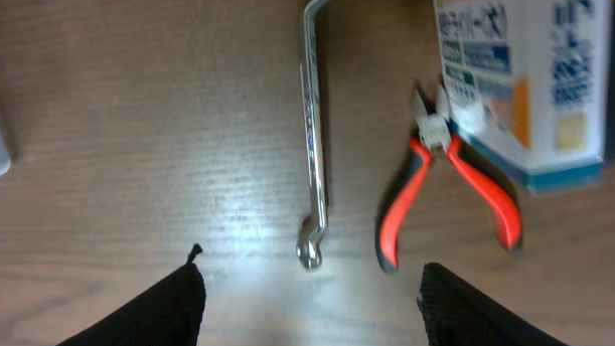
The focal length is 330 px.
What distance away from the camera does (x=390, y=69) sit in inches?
6.32

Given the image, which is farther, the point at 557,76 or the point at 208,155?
the point at 208,155

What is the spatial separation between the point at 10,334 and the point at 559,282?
15.47 inches

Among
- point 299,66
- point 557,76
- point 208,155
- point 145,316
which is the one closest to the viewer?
point 145,316

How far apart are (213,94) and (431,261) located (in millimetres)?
161

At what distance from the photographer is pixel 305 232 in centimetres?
19.9

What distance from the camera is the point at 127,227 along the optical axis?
0.21m

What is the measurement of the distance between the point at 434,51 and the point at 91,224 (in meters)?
0.23

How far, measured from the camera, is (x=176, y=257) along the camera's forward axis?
0.21m

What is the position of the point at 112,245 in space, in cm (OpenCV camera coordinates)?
(-12.8, 4.8, 21.4)

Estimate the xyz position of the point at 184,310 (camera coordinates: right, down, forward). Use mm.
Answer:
(-31, 35, 83)

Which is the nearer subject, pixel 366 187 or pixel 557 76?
pixel 557 76

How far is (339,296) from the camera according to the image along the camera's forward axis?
21.7 centimetres

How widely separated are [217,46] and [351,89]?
7.0 centimetres

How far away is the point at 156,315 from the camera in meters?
0.07

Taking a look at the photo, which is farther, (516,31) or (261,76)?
(261,76)

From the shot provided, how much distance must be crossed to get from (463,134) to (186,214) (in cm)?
16.1

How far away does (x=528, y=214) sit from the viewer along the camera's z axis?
18.5 centimetres

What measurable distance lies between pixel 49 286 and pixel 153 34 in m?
0.20

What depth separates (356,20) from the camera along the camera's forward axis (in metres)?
0.15

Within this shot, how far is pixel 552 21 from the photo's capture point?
8.2 cm

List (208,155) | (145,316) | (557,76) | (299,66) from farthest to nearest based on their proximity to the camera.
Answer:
(208,155) > (299,66) > (557,76) > (145,316)

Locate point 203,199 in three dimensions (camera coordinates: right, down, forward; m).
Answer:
(-0.062, 0.016, 0.196)
